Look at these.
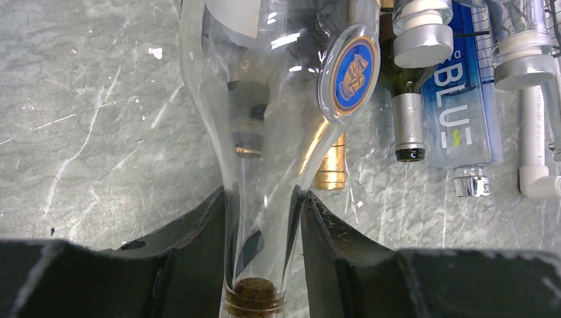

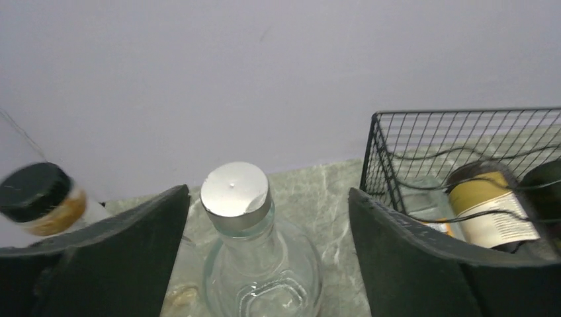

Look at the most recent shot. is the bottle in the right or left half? left
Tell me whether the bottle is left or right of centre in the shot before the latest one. right
